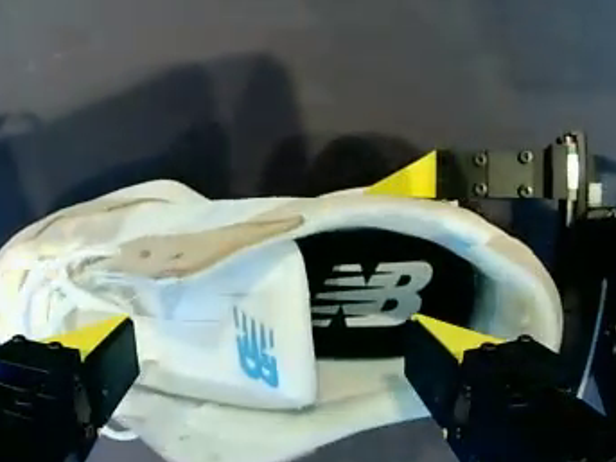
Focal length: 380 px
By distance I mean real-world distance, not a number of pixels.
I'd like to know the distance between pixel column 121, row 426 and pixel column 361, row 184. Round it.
~16cm
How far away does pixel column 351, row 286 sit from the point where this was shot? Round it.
~17cm
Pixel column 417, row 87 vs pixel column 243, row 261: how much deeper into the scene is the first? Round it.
~9cm
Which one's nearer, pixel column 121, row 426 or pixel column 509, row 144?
pixel column 121, row 426
